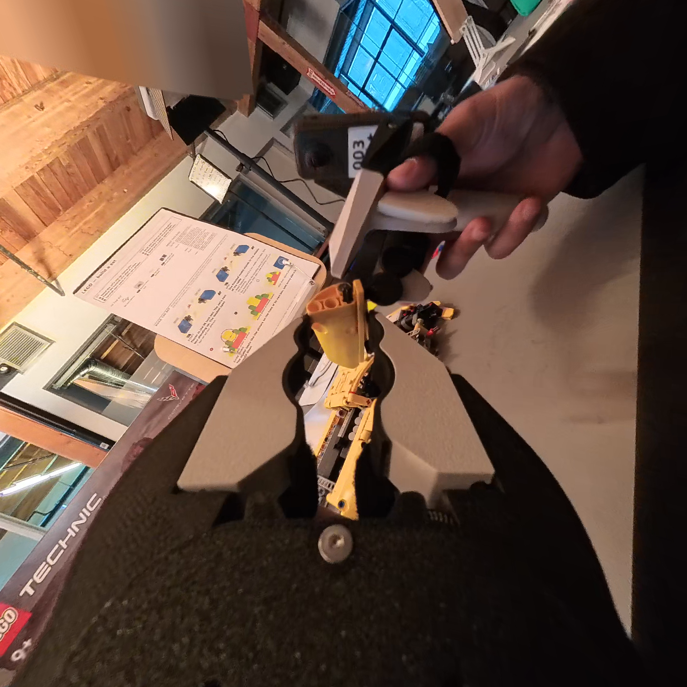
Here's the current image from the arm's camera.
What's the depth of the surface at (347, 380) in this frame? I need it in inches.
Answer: About 11.7 in.
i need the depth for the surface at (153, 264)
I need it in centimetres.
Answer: Maybe 63.3 cm.
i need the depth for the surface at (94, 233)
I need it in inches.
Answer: Estimated at 134.5 in.
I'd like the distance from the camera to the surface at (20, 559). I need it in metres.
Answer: Somewhere near 2.832 m.
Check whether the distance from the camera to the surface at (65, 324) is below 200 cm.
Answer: No
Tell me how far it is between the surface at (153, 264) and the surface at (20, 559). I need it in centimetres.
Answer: ~420.9 cm
